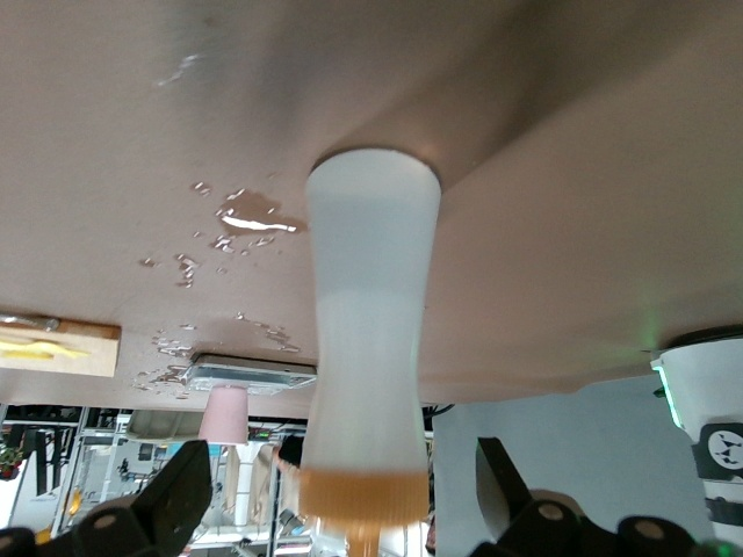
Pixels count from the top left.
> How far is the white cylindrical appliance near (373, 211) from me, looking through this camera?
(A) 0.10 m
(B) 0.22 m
B
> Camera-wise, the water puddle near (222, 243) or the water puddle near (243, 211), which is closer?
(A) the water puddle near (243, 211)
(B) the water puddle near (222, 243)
A
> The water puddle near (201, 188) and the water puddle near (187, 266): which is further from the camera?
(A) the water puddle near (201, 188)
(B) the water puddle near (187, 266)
B
